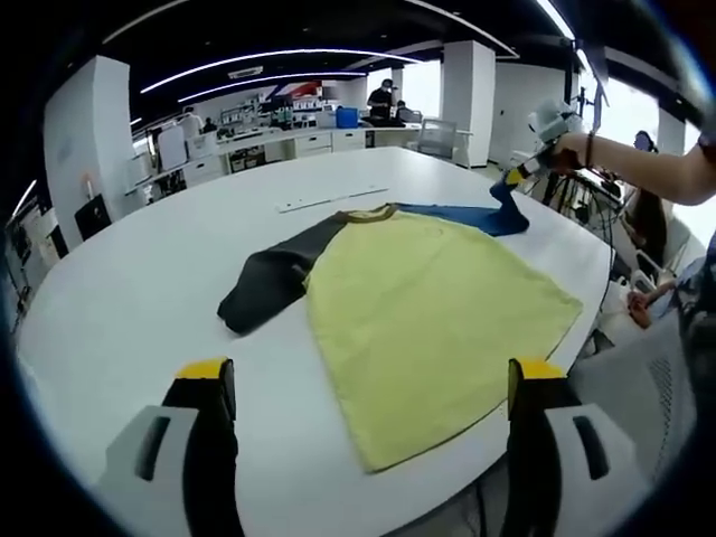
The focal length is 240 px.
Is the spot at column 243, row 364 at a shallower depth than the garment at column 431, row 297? Yes.
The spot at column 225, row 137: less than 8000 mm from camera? Yes.
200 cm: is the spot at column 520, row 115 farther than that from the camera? Yes.
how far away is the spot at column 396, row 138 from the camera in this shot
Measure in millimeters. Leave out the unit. 3239
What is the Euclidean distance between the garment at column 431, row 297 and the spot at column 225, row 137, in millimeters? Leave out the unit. 5518
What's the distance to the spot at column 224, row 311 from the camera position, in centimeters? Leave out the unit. 25.4
